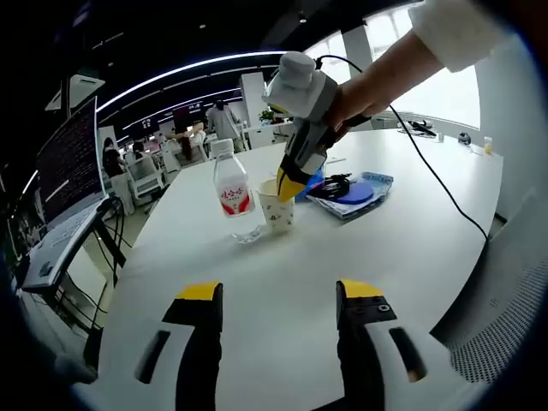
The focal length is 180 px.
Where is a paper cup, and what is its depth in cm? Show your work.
Pixel: (278, 213)
Edge pixels: (270, 180), (286, 231)
Size in the image = sqrt((286 - 270)^2 + (231 - 180)^2) = 53 px
Actual size: about 9.6 cm
Depth = focal length * actual size / size in the image = 180 * 9.6 / 53 = 32.6 cm
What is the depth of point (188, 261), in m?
0.285
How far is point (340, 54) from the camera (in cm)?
261.7
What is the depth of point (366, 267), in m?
0.219
